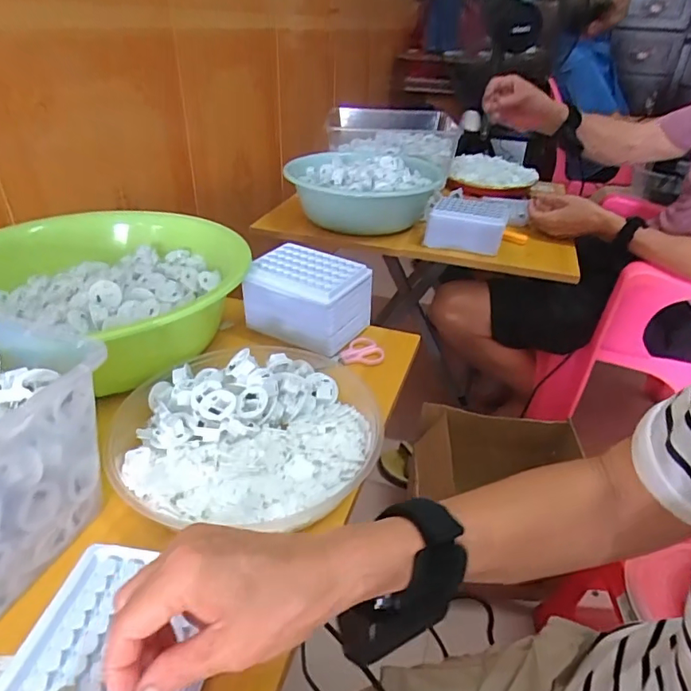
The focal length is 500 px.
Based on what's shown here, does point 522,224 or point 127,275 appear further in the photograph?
point 522,224

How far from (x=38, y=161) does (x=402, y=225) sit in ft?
2.385

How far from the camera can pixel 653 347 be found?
3.046 ft

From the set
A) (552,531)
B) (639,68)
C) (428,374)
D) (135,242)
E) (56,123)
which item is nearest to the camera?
(552,531)

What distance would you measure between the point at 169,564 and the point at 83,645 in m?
0.114

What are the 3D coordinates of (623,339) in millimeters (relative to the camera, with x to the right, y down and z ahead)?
(509, -11, 921)

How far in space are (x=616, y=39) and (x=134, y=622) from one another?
2599 millimetres

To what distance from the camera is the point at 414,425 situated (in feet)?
3.779

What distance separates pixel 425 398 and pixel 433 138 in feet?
1.954

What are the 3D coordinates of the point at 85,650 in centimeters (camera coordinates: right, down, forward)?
(-14.9, 17.5, 28.8)

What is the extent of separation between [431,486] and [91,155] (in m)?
0.921

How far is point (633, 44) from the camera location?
215.1 centimetres

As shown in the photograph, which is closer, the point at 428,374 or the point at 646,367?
the point at 646,367

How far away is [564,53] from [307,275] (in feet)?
5.012

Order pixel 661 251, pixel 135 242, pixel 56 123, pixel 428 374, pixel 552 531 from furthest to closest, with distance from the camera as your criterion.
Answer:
pixel 428 374, pixel 56 123, pixel 661 251, pixel 135 242, pixel 552 531

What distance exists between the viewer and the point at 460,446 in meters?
0.897

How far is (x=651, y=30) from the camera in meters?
2.161

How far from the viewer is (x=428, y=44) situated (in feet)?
6.514

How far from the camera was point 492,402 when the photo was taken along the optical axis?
3.973ft

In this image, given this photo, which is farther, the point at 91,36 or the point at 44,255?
the point at 91,36

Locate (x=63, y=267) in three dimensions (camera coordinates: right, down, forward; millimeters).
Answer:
(-362, -100, 647)

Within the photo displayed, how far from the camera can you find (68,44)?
73.8cm

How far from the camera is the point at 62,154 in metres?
0.995
